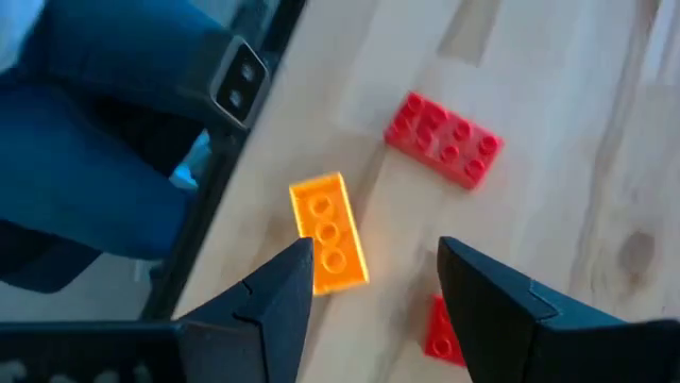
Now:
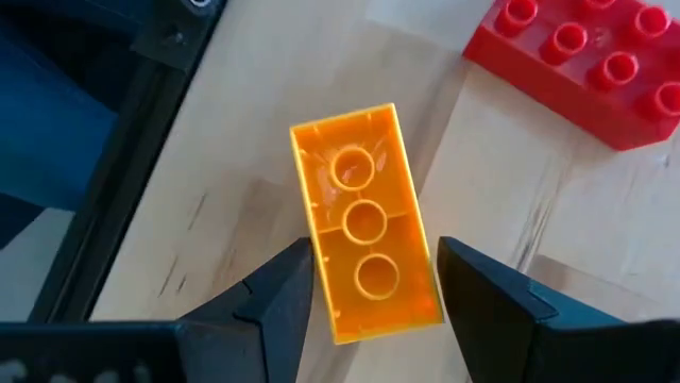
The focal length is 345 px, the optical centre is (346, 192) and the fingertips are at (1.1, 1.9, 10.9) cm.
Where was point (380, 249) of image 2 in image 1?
[336, 247]
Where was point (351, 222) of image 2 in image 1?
[322, 234]
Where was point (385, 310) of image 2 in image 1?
[339, 277]
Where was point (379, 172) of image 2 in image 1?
[335, 209]
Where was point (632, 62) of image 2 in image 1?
[456, 150]
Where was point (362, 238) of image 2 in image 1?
[327, 242]
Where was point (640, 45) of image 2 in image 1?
[461, 141]
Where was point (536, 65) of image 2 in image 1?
[415, 151]
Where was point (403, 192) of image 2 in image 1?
[345, 218]
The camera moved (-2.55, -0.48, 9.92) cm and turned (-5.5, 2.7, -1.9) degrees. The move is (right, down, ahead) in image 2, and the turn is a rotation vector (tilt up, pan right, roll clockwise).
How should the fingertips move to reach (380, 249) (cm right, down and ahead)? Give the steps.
In image 1: (336, 247)
Lens distortion: small
Without the rotation = (336, 247) rotated by (5.5, -2.7, 1.9) degrees = (319, 213)
Shift in x = 319 - 380 = -61 px
Pixels from centre = 319 - 346 = -27 px
Depth = (focal length * move right - pixels from centre * move ahead) / shift = (345 * (-2.55) - (-27) * 9.92) / (-61) = (-879.75 - (-267.84)) / (-61) = -611.91 / (-61) = 10.0 cm
Right of the camera = (x - centre x) * depth / focal length = (380 - 346) * 10.0 / 345 = 1.0 cm
Down from the camera = (y - centre y) * depth / focal length = (249 - 192) * 10.0 / 345 = 1.7 cm
Offset = (right, down, depth) - fingertips = (1.0, 1.7, 10.0) - (1.1, 1.9, 10.9) = (-0.1, -0.2, -0.9) cm
Would closing now pinch that exact spot? yes
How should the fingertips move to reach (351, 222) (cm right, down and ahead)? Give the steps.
In image 1: (322, 234)
Lens distortion: small
Without the rotation = (322, 234) rotated by (5.5, -2.7, 1.9) degrees = (305, 200)
Shift in x = 305 - 351 = -46 px
Pixels from centre = 305 - 346 = -41 px
Depth = (focal length * move right - pixels from centre * move ahead) / shift = (345 * (-2.55) - (-41) * 9.92) / (-46) = (-879.75 - (-406.72)) / (-46) = -473.03 / (-46) = 10.3 cm
Right of the camera = (x - centre x) * depth / focal length = (351 - 346) * 10.3 / 345 = 0.1 cm
Down from the camera = (y - centre y) * depth / focal length = (222 - 192) * 10.3 / 345 = 0.9 cm
Offset = (right, down, depth) - fingertips = (0.1, 0.9, 10.3) - (1.1, 1.9, 10.9) = (-1.0, -1.0, -0.6) cm
Would closing now pinch that exact spot? maybe
